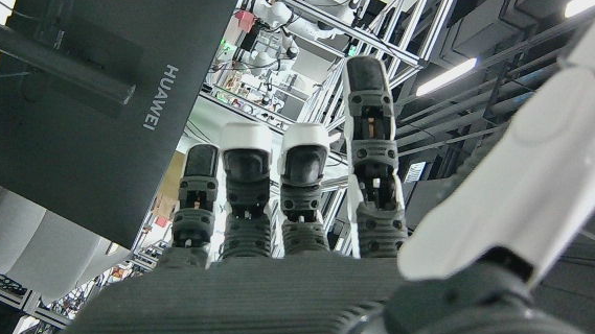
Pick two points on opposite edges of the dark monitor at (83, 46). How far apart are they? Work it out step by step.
True size ≈ 31.4 cm
Endpoints: (11, 17), (197, 94)
Size in the image = sqrt((197 - 11)^2 + (94 - 17)^2) = 201 px
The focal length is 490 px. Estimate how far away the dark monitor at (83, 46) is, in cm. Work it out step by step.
Depth = focal length * true size / size in the image = 490 * 31.4 / 201 = 76.5 cm
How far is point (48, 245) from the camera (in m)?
1.966
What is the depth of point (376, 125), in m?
0.184
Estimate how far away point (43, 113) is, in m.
0.777
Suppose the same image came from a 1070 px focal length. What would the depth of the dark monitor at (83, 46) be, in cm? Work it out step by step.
Depth = focal length * true size / size in the image = 1070 * 31.4 / 201 = 167.2 cm
